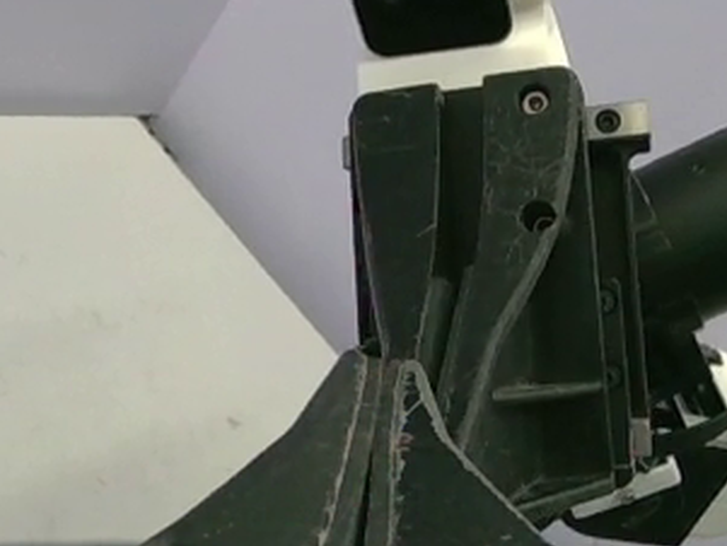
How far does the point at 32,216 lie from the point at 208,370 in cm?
20.4

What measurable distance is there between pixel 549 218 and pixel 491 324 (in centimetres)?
3.6

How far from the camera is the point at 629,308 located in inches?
9.18

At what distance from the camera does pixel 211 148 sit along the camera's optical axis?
1.074 meters

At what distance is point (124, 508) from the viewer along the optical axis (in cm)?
66.8

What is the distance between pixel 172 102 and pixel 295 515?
105.7 centimetres

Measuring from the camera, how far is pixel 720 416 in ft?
1.108

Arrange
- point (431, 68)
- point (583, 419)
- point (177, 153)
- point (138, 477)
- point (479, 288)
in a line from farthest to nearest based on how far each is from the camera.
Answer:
point (177, 153), point (138, 477), point (431, 68), point (583, 419), point (479, 288)

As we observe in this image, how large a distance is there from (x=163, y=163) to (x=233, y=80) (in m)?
0.120

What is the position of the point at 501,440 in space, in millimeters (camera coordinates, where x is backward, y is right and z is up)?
(-184, 27, -33)

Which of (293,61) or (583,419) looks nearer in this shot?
(583,419)

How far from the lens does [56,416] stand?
2.268 ft

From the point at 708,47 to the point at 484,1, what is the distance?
598 mm

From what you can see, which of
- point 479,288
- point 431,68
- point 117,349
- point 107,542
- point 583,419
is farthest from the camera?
point 117,349

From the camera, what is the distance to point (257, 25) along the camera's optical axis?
1.022 m

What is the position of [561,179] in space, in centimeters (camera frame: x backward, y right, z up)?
(-20.8, 4.4, 2.1)

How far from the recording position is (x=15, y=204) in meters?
0.835

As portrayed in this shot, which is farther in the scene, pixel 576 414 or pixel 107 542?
pixel 107 542

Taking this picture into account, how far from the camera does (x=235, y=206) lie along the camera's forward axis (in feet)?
3.488

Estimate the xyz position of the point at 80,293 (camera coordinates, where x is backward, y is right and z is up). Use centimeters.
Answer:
(-80.0, -23.3, -1.7)

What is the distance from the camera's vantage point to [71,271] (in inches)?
32.06

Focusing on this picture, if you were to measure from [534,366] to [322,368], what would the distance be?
2.341 feet

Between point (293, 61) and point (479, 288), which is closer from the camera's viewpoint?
point (479, 288)
